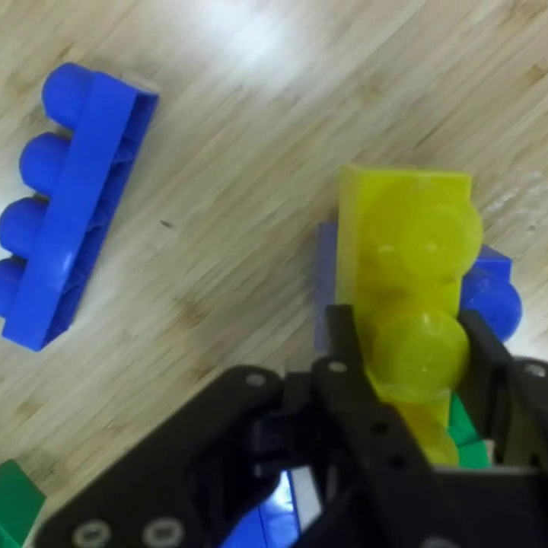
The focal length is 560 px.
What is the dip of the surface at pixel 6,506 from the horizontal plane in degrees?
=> 88°
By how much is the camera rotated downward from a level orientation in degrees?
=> 73°
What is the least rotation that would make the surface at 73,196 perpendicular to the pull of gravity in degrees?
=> 4°
